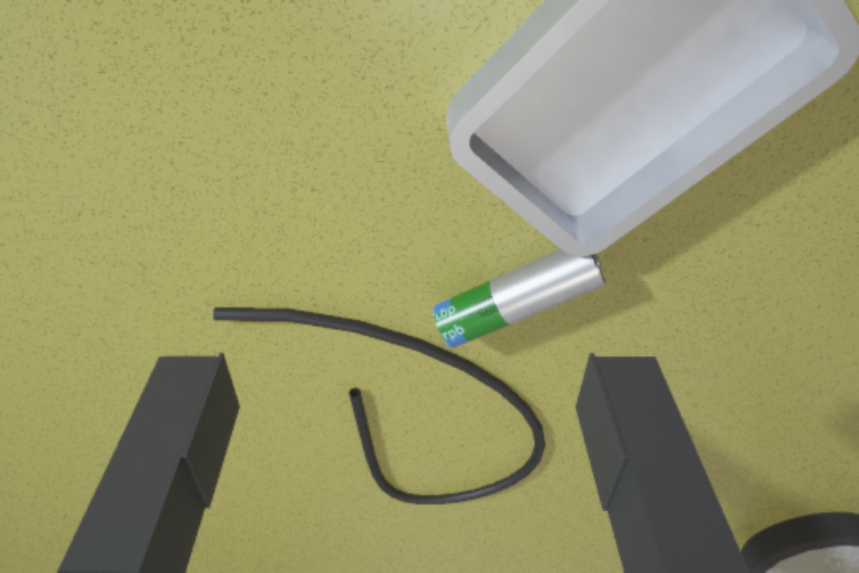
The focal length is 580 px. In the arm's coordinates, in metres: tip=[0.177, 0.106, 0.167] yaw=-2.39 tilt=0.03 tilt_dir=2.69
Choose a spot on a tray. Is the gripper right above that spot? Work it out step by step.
Tray: at (637, 102)
Spot straight below the gripper: (407, 169)
Gap right in the picture ~ 0.078 m
Gap up in the picture ~ 0.025 m
Picture right, in the arm's axes = (cos(yaw), sin(yaw)) = (cos(-2.39), sin(-2.39)) = (-0.731, -0.683)
Picture up, in the arm's axes = (-sin(yaw), cos(yaw)) = (0.683, -0.731)
Move = gap right * picture right + gap up * picture up = 0.078 * (-0.731, -0.683) + 0.025 * (0.683, -0.731) = (-0.040, -0.072) m
Target = tip + move = (0.177, 0.106) + (-0.040, -0.072) = (0.137, 0.034) m
Distance to move = sqrt((-0.040)**2 + (-0.072)**2) = 0.082 m
Lined up (within 0.02 m)? 0.082 >= 0.02, so no
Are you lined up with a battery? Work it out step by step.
Battery: at (517, 296)
Spot straight below the gripper: (407, 169)
Gap right in the picture ~ 0.043 m
Gap up in the picture ~ -0.049 m
Picture right, in the arm's axes = (cos(yaw), sin(yaw)) = (cos(-2.39), sin(-2.39)) = (-0.731, -0.683)
Picture up, in the arm's axes = (-sin(yaw), cos(yaw)) = (0.683, -0.731)
Move = gap right * picture right + gap up * picture up = 0.043 * (-0.731, -0.683) + (-0.049) * (0.683, -0.731) = (-0.065, 0.006) m
Target = tip + move = (0.177, 0.106) + (-0.065, 0.006) = (0.112, 0.112) m
Distance to move = sqrt((-0.065)**2 + 0.006**2) = 0.065 m
Lined up (within 0.02 m)? 0.065 >= 0.02, so no
